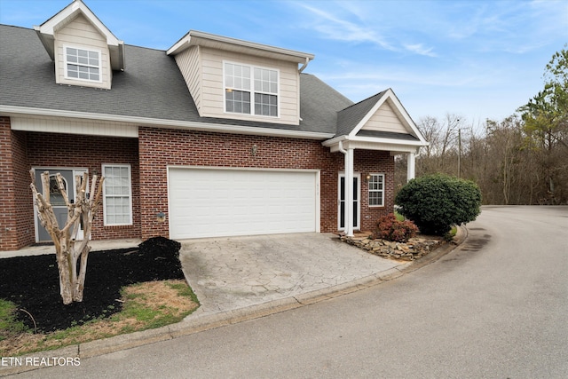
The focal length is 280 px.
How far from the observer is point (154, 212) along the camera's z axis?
8359 millimetres

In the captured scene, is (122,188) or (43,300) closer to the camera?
(43,300)

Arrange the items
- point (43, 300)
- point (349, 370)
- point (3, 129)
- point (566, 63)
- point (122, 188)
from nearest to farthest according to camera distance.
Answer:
point (349, 370)
point (43, 300)
point (3, 129)
point (122, 188)
point (566, 63)

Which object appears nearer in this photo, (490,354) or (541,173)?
(490,354)

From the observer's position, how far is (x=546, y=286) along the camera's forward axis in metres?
5.54

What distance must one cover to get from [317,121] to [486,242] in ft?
23.6

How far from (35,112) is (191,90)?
4.32m

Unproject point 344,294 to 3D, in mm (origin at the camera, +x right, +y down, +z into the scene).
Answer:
(1151, 1982, 5379)

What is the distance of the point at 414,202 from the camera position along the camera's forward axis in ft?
32.0

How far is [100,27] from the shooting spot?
8641mm

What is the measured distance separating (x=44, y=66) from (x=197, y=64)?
4.69m

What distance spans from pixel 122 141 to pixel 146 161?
1.50 meters

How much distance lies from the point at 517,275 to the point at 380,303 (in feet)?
12.1

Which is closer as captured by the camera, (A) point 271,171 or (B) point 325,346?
(B) point 325,346

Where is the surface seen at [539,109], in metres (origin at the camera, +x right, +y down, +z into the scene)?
(21.66, -6.78, 24.12)

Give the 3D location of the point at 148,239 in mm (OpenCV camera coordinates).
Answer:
(-3892, 1429, 8172)

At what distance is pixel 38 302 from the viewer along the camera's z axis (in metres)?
4.29

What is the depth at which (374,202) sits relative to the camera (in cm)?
1173

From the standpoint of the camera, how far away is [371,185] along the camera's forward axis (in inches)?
456

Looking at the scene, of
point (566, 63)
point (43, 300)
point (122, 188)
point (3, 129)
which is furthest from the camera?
point (566, 63)

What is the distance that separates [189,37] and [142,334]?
8.19 m

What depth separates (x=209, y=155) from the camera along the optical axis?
8859 mm

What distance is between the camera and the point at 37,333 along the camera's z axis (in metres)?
3.62
